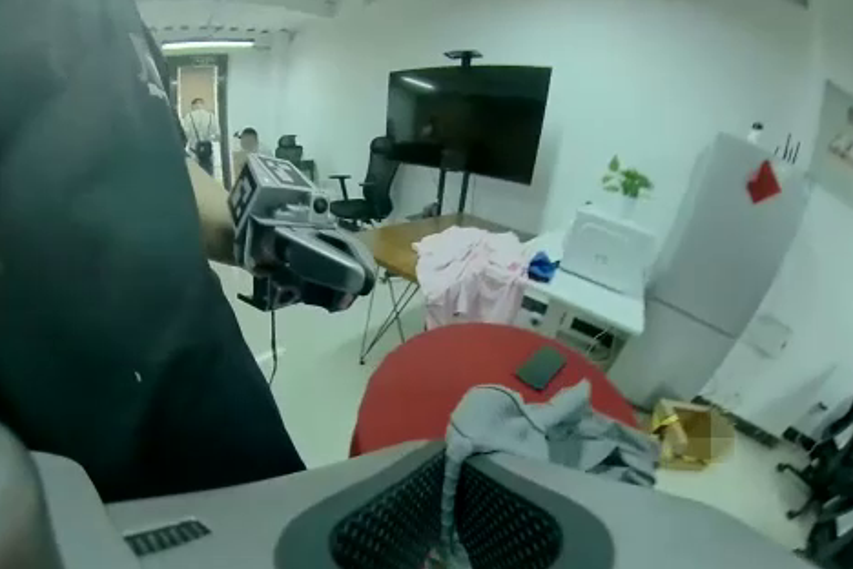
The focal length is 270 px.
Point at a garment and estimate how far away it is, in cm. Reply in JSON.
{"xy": [471, 272], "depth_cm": 99.0}
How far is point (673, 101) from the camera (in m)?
1.159
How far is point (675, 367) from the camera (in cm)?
125.0
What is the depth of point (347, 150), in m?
2.862
